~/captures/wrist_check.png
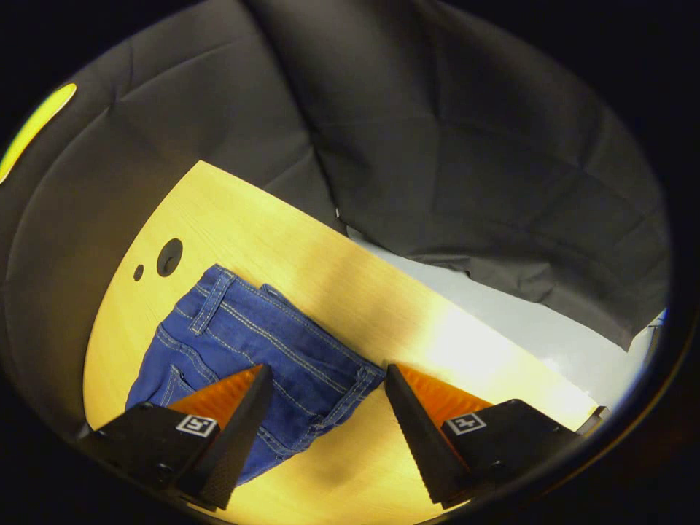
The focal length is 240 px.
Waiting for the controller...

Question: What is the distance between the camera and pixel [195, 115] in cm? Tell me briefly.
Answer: Pixel [195, 115] sits about 21.8 centimetres away.

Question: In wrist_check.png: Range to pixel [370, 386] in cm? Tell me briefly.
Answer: 11.6 centimetres from the camera.

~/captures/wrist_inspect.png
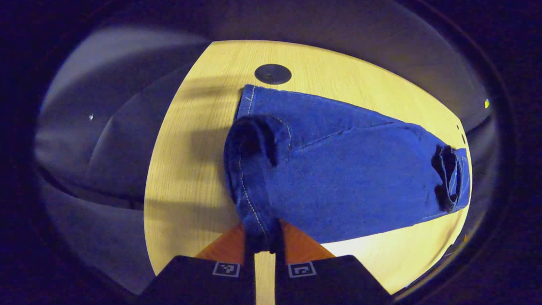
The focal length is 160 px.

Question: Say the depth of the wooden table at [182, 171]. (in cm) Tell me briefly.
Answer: I'd say 15.8 centimetres.

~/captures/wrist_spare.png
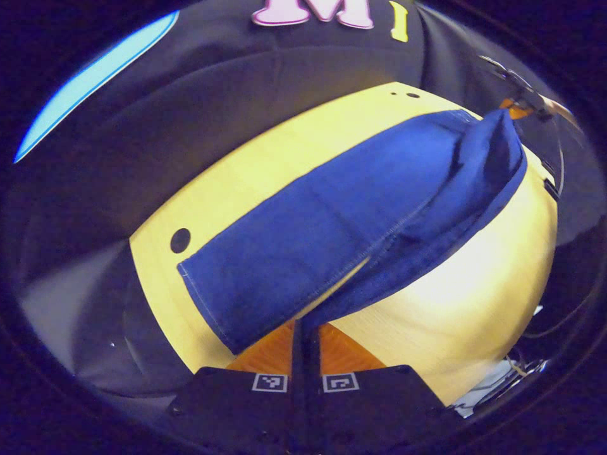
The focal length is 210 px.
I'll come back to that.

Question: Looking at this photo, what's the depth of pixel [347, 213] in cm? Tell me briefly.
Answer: 28.8 centimetres or so.

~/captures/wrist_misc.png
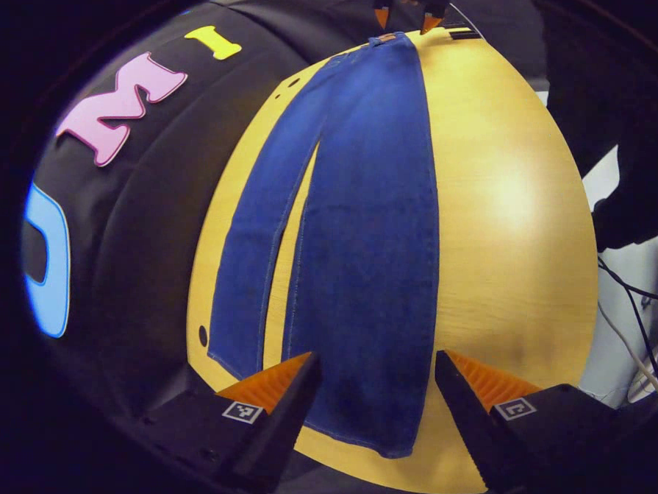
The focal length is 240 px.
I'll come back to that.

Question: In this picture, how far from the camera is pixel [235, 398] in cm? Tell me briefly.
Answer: Maybe 8.6 centimetres.

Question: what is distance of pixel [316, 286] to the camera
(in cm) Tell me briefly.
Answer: Depth: 25.6 centimetres.

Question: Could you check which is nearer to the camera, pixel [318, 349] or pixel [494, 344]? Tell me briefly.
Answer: The nearer one is pixel [494, 344].

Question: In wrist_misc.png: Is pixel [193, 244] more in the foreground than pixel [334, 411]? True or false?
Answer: false

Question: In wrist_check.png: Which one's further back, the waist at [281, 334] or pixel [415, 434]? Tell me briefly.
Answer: The waist at [281, 334] sits farther back.

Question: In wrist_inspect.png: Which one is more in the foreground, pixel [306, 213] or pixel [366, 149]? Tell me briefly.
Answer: Pixel [306, 213] is nearer.

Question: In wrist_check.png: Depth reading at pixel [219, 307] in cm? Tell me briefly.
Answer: Maybe 14.3 centimetres.

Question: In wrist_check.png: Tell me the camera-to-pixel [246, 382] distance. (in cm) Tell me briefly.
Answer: I'd say 10.2 centimetres.

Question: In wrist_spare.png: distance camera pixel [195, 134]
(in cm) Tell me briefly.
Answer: The camera is 27.5 centimetres from pixel [195, 134].

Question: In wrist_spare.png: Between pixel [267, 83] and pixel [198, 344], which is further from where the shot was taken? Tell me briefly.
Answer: Pixel [267, 83], it's more distant.

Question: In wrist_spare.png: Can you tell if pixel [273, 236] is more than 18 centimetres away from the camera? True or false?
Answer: true

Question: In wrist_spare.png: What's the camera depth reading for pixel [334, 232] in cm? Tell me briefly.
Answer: I'd say 27.8 centimetres.

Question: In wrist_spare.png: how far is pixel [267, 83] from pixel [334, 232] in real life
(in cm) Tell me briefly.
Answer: It comes to 32.6 centimetres.

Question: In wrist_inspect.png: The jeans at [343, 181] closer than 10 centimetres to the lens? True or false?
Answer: false

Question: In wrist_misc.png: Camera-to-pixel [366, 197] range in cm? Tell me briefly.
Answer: Pixel [366, 197] sits about 25.2 centimetres away.

